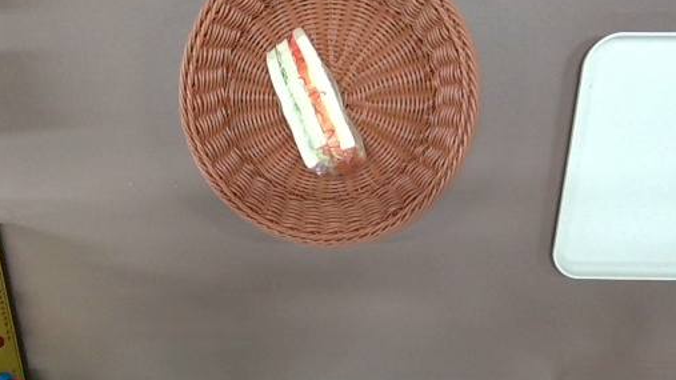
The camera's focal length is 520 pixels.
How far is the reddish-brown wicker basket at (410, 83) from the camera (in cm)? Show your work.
True span ≈ 29.0 cm
Edge pixels: (179, 89), (479, 89)
Apparent span = 479 − 179 = 300 px
Depth = focal length × true span / apparent span = 520 × 29.0 / 300 = 50.3 cm
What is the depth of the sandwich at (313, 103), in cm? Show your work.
True span ≈ 5.4 cm
Edge pixels: (284, 117), (338, 92)
Apparent span = √((338 − 284)² + (117 − 92)²) = 60 px
Depth = focal length × true span / apparent span = 520 × 5.4 / 60 = 46.8 cm
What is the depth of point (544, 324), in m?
0.63
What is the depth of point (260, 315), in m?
0.65
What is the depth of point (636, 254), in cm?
59.2
